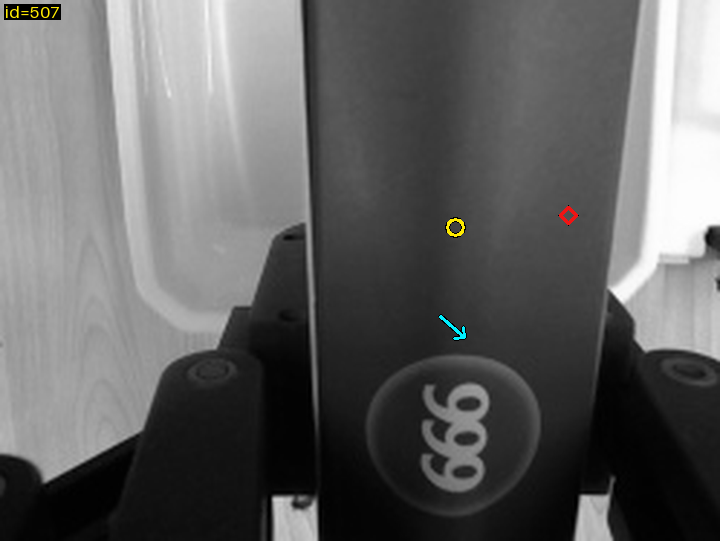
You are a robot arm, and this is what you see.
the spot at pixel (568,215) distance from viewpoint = 6.2cm
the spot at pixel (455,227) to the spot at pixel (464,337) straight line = 1.2cm
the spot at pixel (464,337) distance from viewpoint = 6.6cm
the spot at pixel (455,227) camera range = 6.2cm
